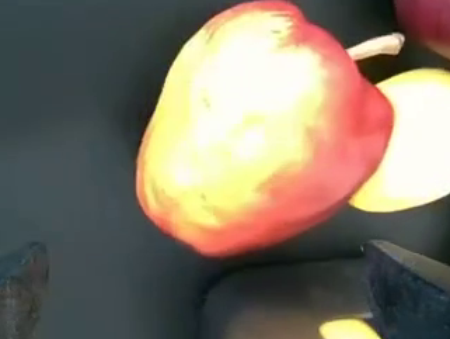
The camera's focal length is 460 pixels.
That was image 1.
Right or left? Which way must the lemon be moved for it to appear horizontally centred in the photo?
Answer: left
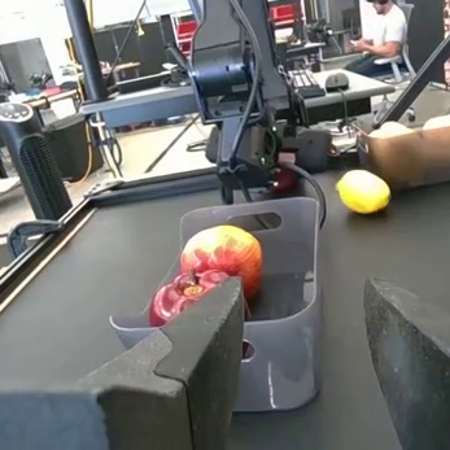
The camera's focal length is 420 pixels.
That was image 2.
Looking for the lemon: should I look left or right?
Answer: right
